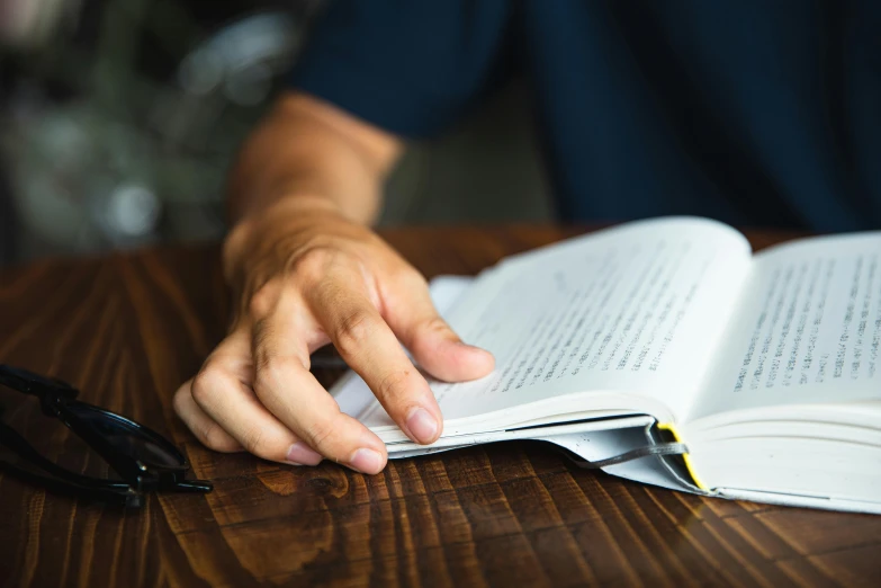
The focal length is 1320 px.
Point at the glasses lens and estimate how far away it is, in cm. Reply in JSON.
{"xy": [129, 437], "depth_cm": 50.1}
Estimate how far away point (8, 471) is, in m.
0.507
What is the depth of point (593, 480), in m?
0.489
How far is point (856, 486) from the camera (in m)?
0.466
